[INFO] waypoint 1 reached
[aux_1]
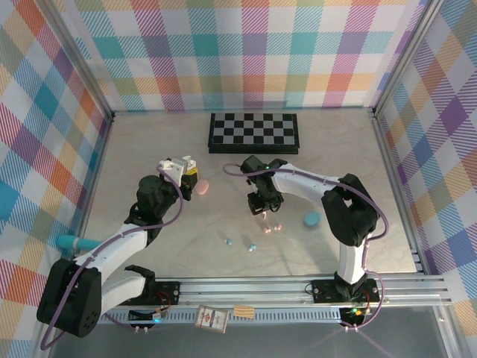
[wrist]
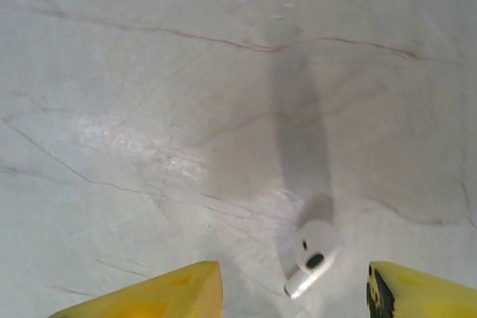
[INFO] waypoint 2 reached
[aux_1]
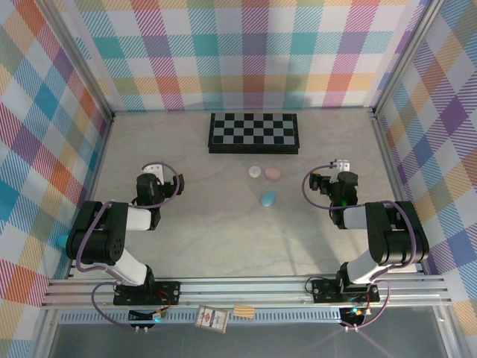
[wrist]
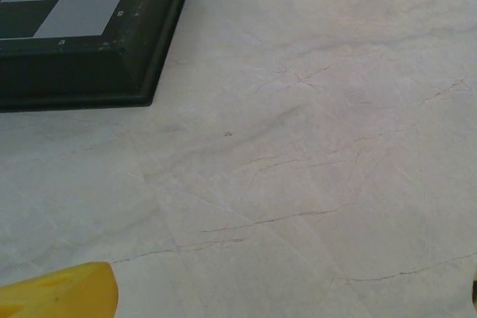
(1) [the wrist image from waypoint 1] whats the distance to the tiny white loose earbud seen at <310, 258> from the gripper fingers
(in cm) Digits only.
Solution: 2.2
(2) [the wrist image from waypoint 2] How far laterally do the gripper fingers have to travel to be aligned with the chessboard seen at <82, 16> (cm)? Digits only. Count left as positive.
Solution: +12.6
